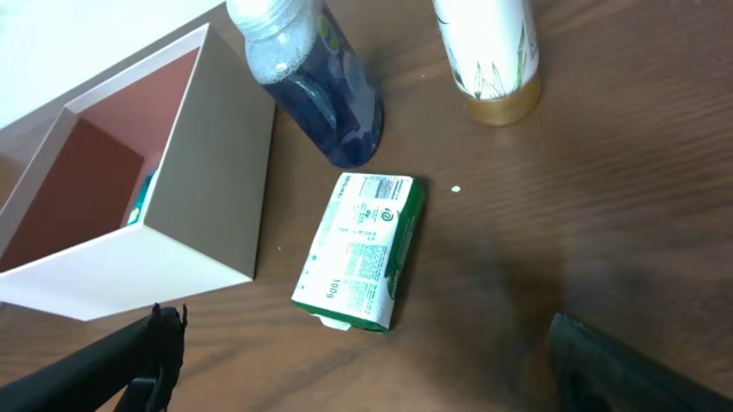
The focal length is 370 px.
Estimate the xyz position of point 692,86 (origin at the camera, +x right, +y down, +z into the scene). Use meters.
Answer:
(0.177, -0.063, 0.198)

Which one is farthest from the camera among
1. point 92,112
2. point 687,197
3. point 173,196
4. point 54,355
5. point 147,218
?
point 92,112

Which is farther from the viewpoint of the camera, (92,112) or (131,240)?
(92,112)

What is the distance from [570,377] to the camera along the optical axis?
0.083m

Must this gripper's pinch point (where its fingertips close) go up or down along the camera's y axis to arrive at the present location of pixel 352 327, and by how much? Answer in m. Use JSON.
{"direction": "down", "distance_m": 0.037}

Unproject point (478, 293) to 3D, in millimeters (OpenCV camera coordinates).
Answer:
(60, 47, 195)

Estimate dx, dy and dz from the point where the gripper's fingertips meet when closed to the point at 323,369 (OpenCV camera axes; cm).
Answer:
(-2.2, 5.9, 11.7)

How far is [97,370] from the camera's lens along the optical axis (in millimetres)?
69

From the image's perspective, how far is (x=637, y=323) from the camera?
0.521 ft

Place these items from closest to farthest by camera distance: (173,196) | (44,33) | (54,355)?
(173,196) → (54,355) → (44,33)

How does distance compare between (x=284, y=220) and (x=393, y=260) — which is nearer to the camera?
(x=393, y=260)

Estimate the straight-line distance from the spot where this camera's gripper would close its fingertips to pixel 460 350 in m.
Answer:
0.109

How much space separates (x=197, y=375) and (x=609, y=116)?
11.98 inches

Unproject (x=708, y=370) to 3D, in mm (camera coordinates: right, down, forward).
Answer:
(133, 64, 143)

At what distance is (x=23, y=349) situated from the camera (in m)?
0.348

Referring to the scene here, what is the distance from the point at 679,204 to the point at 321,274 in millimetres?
180

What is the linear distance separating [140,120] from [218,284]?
7.92 inches

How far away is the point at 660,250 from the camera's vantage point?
0.168 meters

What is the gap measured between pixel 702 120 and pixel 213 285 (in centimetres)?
31.4

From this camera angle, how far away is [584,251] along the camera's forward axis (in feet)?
0.597

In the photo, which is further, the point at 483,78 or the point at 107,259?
the point at 107,259

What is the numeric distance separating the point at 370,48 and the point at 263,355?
274 millimetres

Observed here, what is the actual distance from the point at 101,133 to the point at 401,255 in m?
0.351

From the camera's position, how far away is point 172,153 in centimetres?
22.7

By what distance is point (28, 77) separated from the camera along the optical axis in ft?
2.239

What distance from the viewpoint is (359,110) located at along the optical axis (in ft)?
0.841

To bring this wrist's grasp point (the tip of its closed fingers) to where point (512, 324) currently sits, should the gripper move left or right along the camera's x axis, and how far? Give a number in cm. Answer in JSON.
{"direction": "right", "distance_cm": 7.3}
